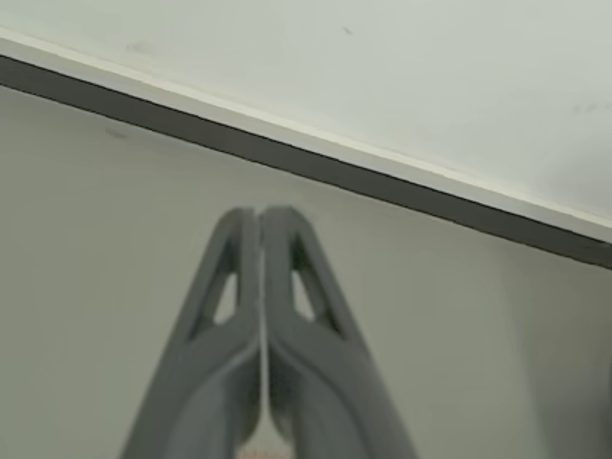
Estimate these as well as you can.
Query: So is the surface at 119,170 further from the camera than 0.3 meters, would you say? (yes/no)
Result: yes
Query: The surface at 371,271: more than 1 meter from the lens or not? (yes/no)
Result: no
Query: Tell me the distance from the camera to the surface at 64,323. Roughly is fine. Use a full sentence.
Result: The scene depth at the surface at 64,323 is 0.60 meters.
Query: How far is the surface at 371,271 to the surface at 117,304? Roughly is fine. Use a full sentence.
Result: In the real scene, the surface at 371,271 and the surface at 117,304 are separated by 0.29 meters, point to point.
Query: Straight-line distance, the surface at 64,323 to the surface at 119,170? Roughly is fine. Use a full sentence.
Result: The segment joining the surface at 64,323 and the surface at 119,170 has a length of 0.20 meters.
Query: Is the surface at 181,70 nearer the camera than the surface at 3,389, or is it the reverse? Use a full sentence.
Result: Looking at the surface at 181,70 and the surface at 3,389, the camera sits closer to the surface at 3,389.
